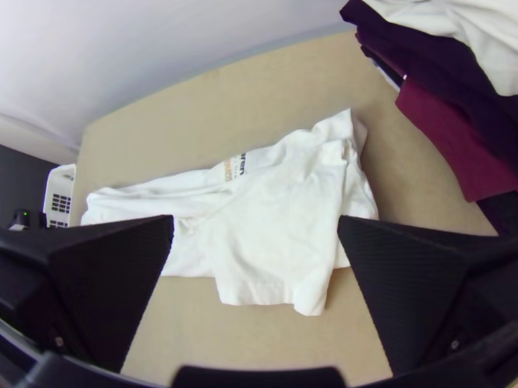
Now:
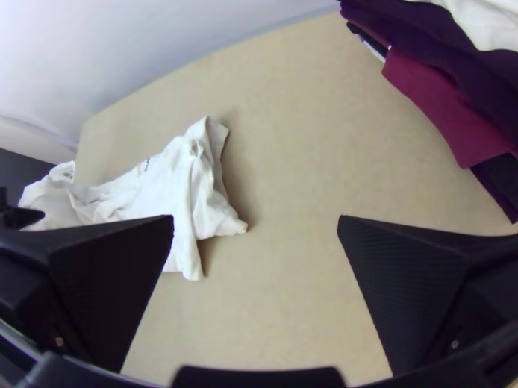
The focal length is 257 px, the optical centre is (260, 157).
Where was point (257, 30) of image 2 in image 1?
[267, 44]
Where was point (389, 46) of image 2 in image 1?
[404, 76]
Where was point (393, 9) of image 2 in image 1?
[414, 41]
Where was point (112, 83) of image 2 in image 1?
[116, 88]
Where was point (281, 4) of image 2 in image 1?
[293, 19]
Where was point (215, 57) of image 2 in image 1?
[223, 71]
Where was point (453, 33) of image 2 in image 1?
[474, 74]
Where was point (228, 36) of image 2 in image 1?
[236, 49]
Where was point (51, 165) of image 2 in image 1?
[54, 165]
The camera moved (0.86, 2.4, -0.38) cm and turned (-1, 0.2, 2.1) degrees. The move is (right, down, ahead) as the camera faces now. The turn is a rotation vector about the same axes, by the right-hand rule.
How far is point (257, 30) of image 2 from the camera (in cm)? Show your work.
Same point in image 1: (267, 44)
Lens distortion: too large to triangulate
Estimated depth ≈ 47.0 cm
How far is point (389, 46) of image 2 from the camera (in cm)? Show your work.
Same point in image 1: (404, 76)
Lens distortion: too large to triangulate
Estimated depth ≈ 22.5 cm
